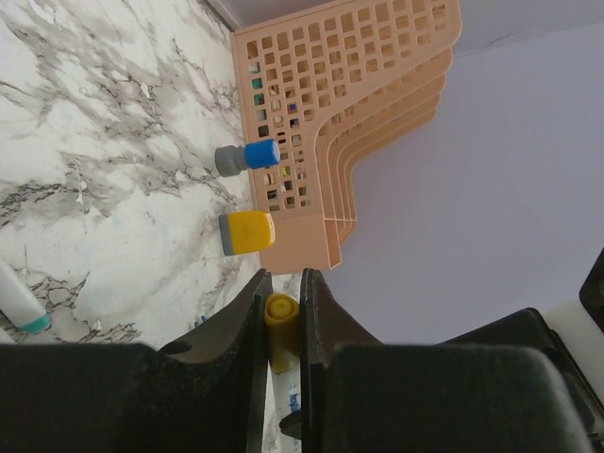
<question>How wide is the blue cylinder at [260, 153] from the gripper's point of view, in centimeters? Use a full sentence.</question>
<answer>Width-wise, the blue cylinder at [260, 153] comes in at 2.5 centimeters.</answer>
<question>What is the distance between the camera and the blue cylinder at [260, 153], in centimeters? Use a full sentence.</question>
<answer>The camera sees the blue cylinder at [260, 153] at a depth of 37.9 centimeters.</answer>
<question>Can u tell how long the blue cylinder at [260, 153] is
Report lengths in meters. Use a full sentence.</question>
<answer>Judging from the image, the blue cylinder at [260, 153] is about 0.035 meters long.</answer>
